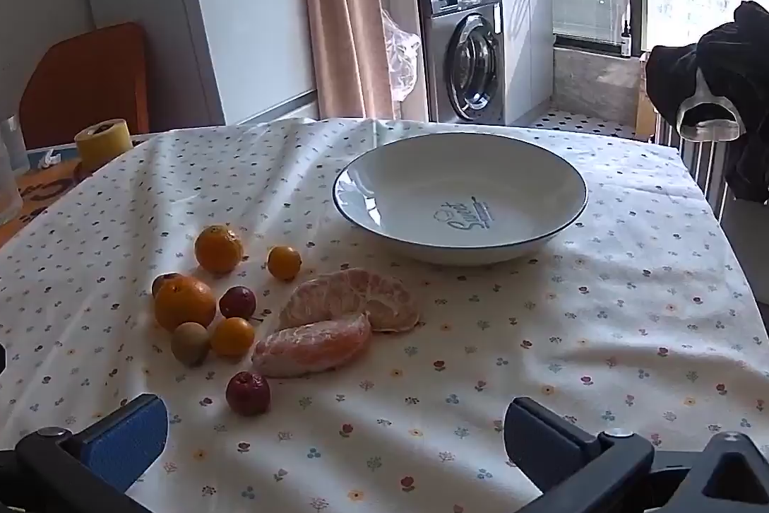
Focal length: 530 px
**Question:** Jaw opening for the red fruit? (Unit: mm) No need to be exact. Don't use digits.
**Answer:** Twenty-five millimetres.

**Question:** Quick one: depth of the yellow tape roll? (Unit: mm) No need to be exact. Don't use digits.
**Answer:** Six hundred sixty-two millimetres.

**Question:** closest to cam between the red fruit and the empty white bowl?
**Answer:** The red fruit.

